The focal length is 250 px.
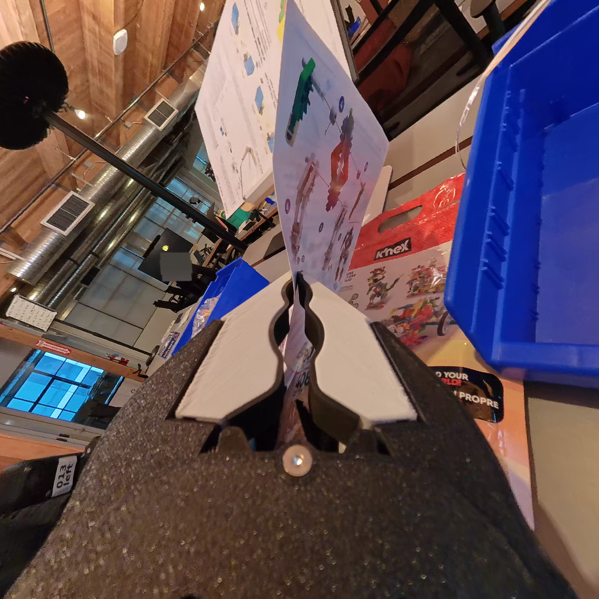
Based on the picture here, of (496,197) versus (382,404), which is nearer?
(382,404)

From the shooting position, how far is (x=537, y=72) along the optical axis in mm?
234

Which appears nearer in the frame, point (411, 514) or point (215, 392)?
point (411, 514)

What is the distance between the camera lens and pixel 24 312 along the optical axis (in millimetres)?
2277

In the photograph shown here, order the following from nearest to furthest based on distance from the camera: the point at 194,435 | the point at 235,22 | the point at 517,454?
the point at 194,435, the point at 517,454, the point at 235,22

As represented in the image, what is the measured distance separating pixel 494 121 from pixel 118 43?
4.974 meters

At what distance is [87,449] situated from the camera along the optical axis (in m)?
0.340

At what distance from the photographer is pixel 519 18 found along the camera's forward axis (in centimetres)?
109.1

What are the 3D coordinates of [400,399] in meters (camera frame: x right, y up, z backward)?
(0.027, -0.027, -0.068)

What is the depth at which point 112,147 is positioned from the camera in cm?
483.5

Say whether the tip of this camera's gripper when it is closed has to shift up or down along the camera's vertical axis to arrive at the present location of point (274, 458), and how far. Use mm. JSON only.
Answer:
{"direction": "down", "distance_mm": 47}

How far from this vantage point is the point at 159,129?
16.094 feet

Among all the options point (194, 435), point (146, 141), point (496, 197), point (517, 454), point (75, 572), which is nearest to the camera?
point (75, 572)

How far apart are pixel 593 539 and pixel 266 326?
20.0cm

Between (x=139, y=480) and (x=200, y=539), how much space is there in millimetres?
19

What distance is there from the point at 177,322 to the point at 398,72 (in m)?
2.629

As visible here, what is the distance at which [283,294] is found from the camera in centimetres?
11.2

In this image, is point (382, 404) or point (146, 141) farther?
point (146, 141)

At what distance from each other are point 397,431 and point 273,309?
60 mm

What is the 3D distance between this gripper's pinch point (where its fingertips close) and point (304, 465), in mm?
112

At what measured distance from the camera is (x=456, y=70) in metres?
1.031

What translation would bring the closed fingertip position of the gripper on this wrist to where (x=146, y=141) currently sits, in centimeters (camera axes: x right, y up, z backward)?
(-295.1, 303.2, -469.3)

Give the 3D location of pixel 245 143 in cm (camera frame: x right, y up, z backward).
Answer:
(-10.7, 30.6, -49.2)

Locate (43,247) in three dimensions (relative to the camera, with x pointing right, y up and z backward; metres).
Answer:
(-3.862, 0.788, -3.792)

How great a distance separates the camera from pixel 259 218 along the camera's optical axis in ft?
9.162

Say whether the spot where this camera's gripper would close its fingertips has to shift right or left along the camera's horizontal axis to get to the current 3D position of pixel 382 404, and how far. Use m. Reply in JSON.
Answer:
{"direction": "right", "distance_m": 0.022}

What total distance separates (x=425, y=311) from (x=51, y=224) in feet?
17.471
